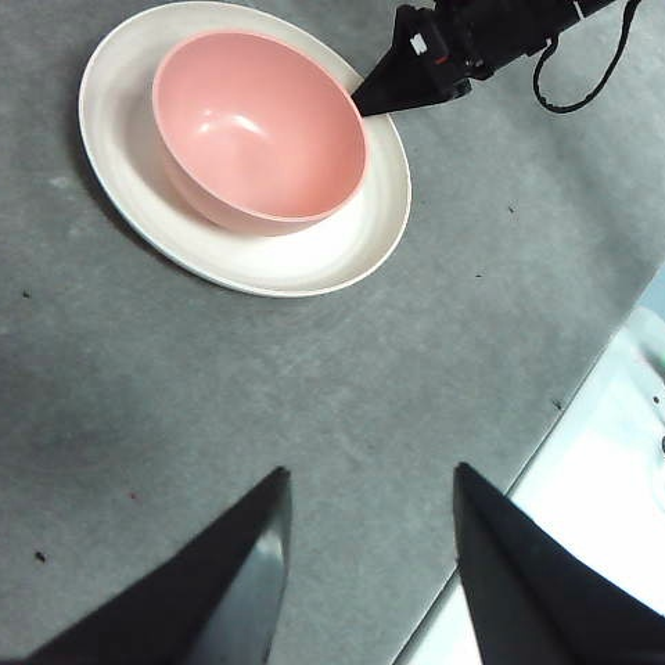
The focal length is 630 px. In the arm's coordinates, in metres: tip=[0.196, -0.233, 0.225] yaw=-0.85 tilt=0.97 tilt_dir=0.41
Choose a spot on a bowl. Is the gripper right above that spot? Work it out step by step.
Bowl: pixel (261, 125)
Where the gripper would land: (192, 616)
Error right in the picture ≈ -0.003 m
Error up in the picture ≈ 0.290 m
Picture right, in the arm's axes = (cos(yaw), sin(yaw)) = (cos(-0.85), sin(-0.85)) = (0.660, -0.751)
Picture up, in the arm's axes = (-sin(yaw), cos(yaw)) = (0.751, 0.660)
Move = error right × picture right + error up × picture up = -0.003 × (0.660, -0.751) + 0.290 × (0.751, 0.660) = (0.216, 0.194) m
Target = tip + move = (0.196, -0.233) + (0.216, 0.194) = (0.412, -0.039) m
Distance to move = √(0.216² + 0.194²) = 0.290 m
Lined up (within 0.02 m)? 0.290 ≥ 0.02, so no
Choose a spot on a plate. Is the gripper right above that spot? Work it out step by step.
Plate: pixel (338, 250)
Where the gripper would land: (192, 616)
Error right in the picture ≈ 0.058 m
Error up in the picture ≈ 0.216 m
Picture right, in the arm's axes = (cos(yaw), sin(yaw)) = (cos(-0.85), sin(-0.85)) = (0.660, -0.751)
Picture up, in the arm's axes = (-sin(yaw), cos(yaw)) = (0.751, 0.660)
Move = error right × picture right + error up × picture up = 0.058 × (0.660, -0.751) + 0.216 × (0.751, 0.660) = (0.200, 0.099) m
Target = tip + move = (0.196, -0.233) + (0.200, 0.099) = (0.396, -0.134) m
Distance to move = √(0.200² + 0.099²) = 0.223 m
Lined up (within 0.02 m)? 0.223 ≥ 0.02, so no
